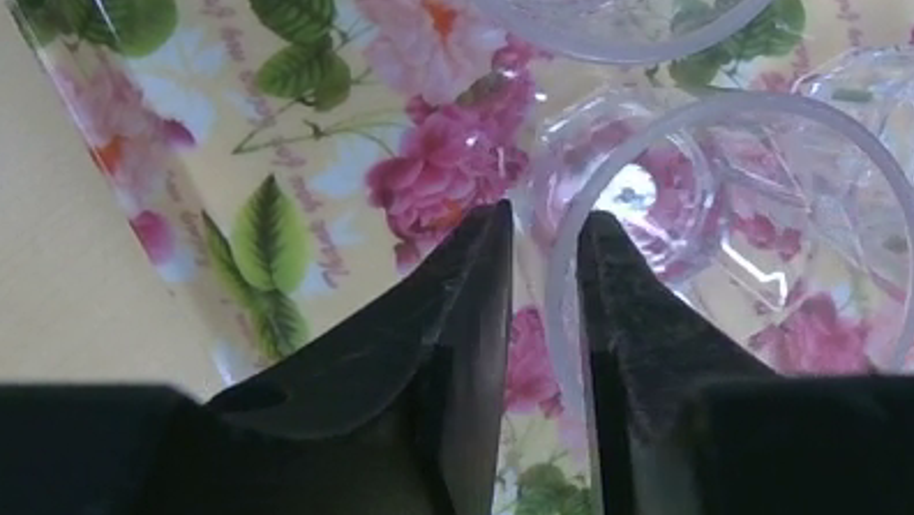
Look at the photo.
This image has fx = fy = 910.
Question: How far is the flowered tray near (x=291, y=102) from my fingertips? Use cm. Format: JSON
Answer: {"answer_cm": 6.7}

